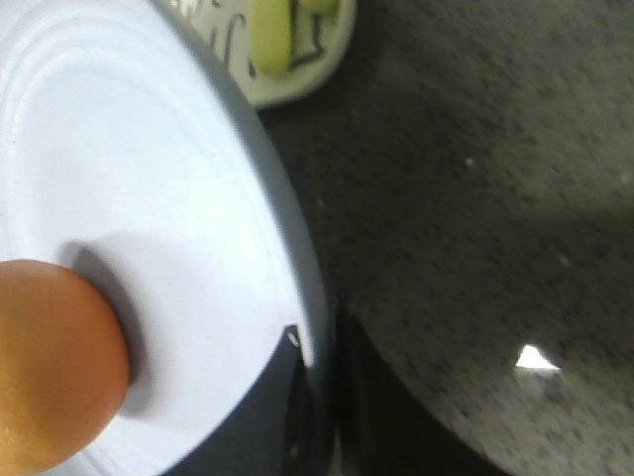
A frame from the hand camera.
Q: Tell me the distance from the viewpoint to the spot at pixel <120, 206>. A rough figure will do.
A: 15 cm
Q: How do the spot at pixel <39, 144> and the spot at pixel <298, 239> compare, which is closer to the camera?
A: the spot at pixel <298, 239>
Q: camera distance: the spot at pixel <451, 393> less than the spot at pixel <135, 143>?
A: no
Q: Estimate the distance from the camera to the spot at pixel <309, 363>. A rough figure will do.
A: 9 cm
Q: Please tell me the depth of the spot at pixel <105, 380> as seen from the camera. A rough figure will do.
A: 15 cm
